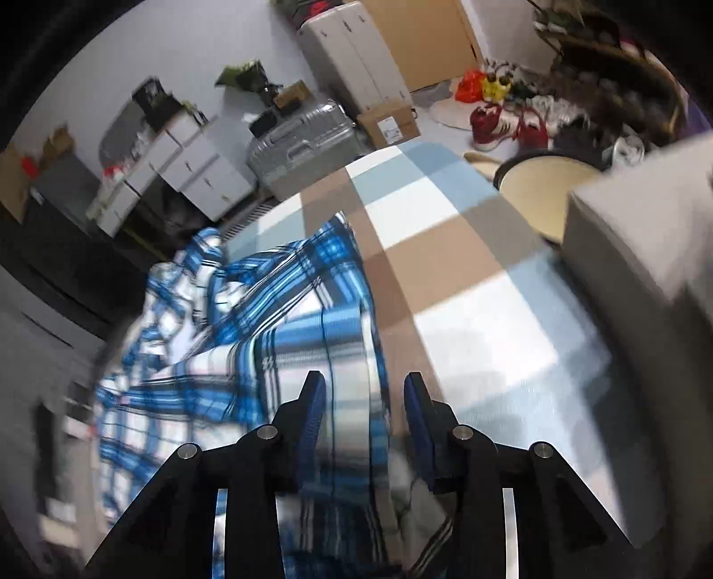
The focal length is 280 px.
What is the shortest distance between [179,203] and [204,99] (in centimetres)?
66.1

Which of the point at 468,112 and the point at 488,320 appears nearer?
the point at 488,320

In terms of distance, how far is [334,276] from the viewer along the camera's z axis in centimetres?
16.7

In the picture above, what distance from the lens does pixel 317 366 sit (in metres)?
0.133

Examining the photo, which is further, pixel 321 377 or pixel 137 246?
pixel 137 246

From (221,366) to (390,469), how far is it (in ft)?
0.407

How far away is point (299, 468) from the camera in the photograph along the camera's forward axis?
0.225ft

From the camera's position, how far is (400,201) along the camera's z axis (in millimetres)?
226

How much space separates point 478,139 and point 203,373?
3.492ft

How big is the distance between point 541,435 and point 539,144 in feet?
3.014

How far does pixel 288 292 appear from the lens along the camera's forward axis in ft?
0.589

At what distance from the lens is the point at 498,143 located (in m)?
0.787

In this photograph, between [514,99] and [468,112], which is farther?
[468,112]

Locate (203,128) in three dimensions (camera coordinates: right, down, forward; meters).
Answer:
(-0.805, -0.895, 0.984)

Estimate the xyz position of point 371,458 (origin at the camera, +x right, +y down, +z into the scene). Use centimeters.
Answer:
(0.3, 6.9, 11.2)

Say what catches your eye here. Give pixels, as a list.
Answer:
- grey cushion-like block (633, 250)

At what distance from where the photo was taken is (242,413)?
0.149 metres

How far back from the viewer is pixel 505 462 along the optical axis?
0.066 m
